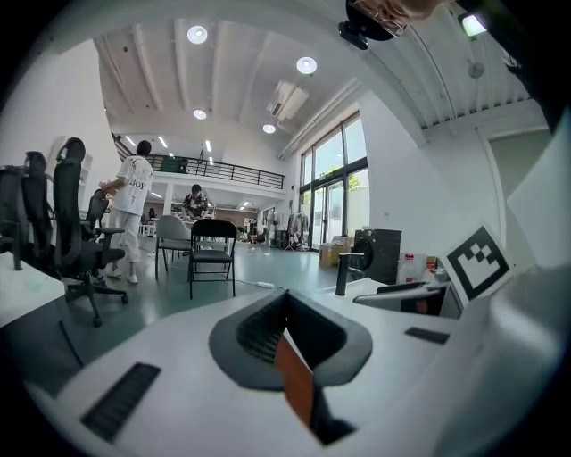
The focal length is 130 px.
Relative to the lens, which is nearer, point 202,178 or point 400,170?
point 400,170

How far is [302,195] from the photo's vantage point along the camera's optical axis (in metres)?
5.72

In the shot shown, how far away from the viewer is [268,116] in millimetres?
4725

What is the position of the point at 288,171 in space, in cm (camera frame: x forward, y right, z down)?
(636.3, 18.6, -270.9)

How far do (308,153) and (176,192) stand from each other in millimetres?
6155

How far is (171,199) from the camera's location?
4346 millimetres

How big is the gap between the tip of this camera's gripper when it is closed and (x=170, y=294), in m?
1.56

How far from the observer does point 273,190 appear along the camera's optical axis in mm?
6222

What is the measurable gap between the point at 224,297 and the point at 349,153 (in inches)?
177.04

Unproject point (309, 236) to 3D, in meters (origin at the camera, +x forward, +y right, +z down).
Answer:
(4.929, 0.901, 0.354)

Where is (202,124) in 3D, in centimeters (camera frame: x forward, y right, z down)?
(457.1, -363.1, -453.9)

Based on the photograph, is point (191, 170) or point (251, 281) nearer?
point (251, 281)

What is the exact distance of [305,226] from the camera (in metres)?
4.85

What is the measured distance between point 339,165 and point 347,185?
80.8 centimetres

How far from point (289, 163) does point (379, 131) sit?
181.96 inches

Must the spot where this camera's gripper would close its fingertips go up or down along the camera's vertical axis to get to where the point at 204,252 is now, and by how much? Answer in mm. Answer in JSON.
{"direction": "down", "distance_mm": 232}

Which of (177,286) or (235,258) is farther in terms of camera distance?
(235,258)

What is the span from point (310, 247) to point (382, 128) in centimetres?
414.2

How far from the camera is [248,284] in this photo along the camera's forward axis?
1608 mm

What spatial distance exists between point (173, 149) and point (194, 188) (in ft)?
14.29

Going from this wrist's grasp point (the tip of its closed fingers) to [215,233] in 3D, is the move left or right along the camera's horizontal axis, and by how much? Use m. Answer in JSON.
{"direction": "left", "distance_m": 0.655}

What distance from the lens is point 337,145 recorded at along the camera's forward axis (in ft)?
12.94

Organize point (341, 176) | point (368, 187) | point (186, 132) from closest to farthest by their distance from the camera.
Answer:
point (368, 187) < point (341, 176) < point (186, 132)

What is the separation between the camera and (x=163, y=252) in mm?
1442

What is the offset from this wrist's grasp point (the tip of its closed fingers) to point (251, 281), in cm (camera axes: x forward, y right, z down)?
(158.6, -45.8, 68.4)

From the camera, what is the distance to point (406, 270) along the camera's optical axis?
4.132 feet

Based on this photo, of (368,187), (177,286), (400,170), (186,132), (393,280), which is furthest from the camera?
(186,132)
